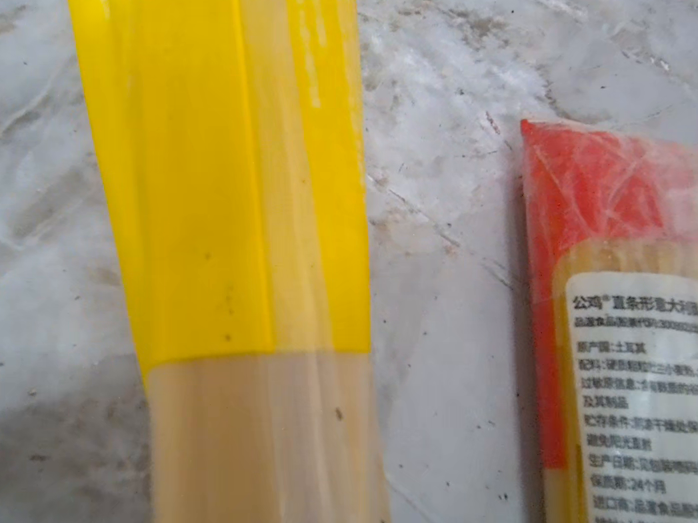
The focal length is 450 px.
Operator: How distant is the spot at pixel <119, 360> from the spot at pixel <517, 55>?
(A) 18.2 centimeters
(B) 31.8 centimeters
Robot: A
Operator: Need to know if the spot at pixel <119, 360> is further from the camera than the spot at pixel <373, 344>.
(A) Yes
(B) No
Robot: B
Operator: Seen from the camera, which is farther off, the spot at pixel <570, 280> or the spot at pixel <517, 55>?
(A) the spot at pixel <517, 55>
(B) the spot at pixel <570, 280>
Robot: A
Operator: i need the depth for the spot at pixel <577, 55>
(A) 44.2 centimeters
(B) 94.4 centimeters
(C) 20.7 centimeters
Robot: C
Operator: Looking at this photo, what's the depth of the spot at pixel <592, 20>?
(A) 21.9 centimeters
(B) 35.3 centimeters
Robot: A
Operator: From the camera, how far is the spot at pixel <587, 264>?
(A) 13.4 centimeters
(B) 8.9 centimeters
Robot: A
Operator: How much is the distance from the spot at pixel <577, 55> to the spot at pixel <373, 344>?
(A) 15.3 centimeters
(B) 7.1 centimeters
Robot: A
